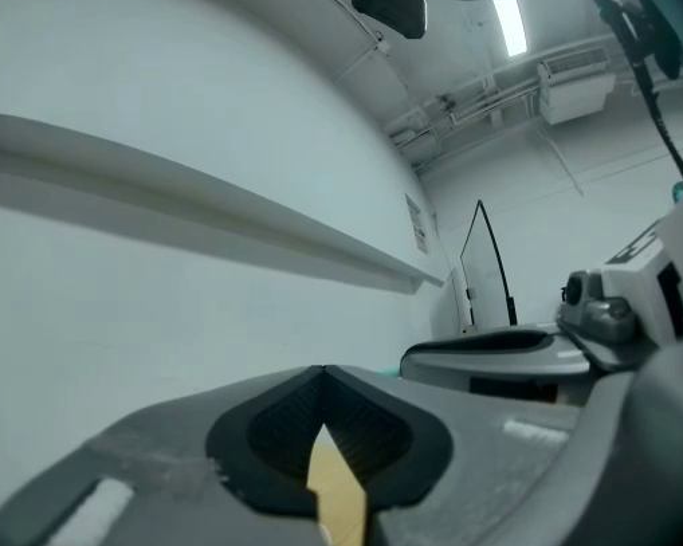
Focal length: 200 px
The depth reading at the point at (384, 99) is 160.7 cm.
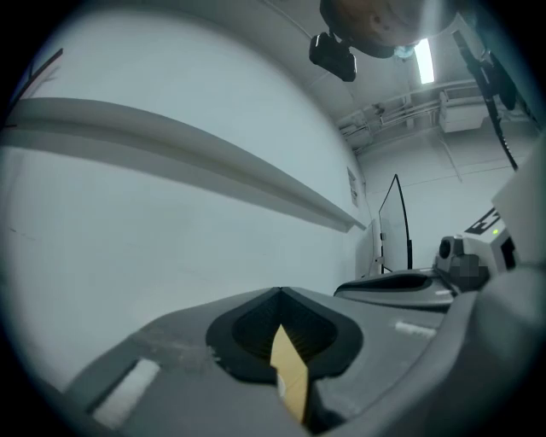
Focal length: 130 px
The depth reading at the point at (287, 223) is 81.4 cm.
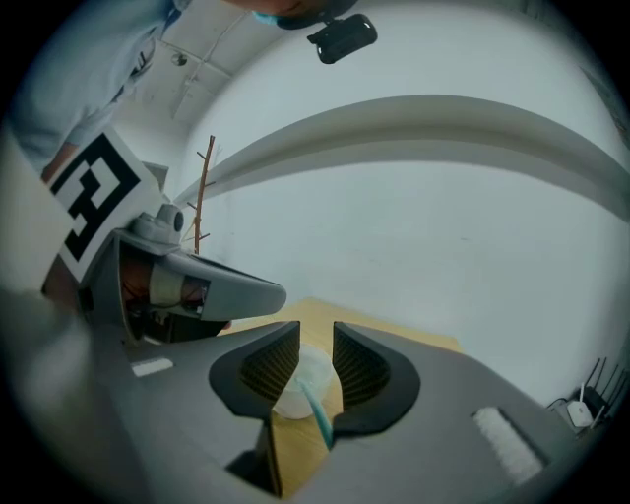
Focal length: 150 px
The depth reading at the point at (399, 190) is 45.6 cm.
